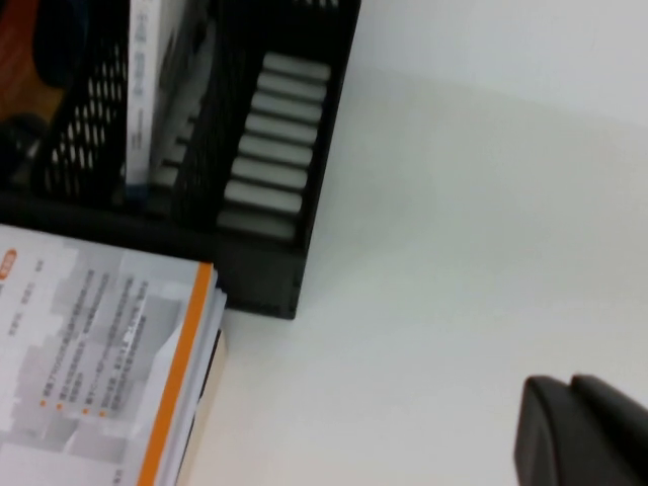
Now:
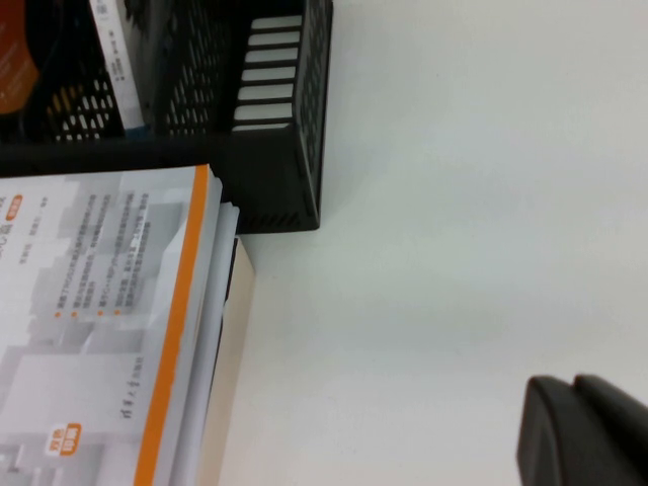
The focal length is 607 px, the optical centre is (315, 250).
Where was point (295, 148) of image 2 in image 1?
[297, 269]
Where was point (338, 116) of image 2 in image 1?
[331, 197]
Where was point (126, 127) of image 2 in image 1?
[128, 183]
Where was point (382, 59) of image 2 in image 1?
[382, 142]
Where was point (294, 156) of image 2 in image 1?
[294, 273]
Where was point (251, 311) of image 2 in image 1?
[217, 394]
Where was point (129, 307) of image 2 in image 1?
[114, 410]
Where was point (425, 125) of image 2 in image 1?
[410, 228]
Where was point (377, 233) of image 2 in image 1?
[346, 336]
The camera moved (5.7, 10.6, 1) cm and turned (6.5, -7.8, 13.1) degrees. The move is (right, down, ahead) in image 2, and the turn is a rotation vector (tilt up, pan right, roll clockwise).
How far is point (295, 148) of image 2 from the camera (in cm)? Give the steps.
Same point in image 1: (297, 269)
Lens distortion: small
Corrected for the turn = (297, 269) rotated by (-6.5, 7.8, -13.1) degrees = (392, 332)
Shift in y = 332 - 148 = 184 px
Pixels from centre = 332 - 250 = 82 px
Depth = (focal length * move down - pixels from centre * move ahead) / shift = (607 * 10.6 - 82 * 1) / 184 = (6434.2 - 82) / 184 = 6352.2 / 184 = 34.5 cm
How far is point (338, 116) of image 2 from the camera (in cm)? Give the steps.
Same point in image 1: (331, 197)
Lens distortion: small
Corrected for the turn = (331, 197) rotated by (-6.5, 7.8, -13.1) degrees = (409, 254)
Shift in y = 254 - 116 = 138 px
Pixels from centre = 254 - 250 = 4 px
Depth = (focal length * move down - pixels from centre * move ahead) / shift = (607 * 10.6 - 4 * 1) / 138 = (6434.2 - 4) / 138 = 6430.2 / 138 = 46.6 cm
